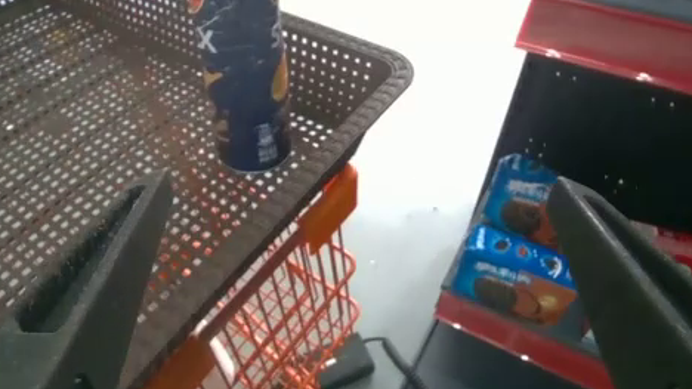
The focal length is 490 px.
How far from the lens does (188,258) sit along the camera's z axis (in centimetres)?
36.3

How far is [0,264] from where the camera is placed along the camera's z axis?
1.114ft

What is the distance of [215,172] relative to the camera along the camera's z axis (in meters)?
0.409

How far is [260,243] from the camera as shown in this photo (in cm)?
28.6

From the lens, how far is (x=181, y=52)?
49.4 cm

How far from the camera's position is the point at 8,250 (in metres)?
0.347

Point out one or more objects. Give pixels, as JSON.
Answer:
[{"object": "navy can", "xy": [241, 56]}]

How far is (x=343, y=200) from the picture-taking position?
16.37 inches

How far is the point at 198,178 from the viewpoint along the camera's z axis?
0.404 meters
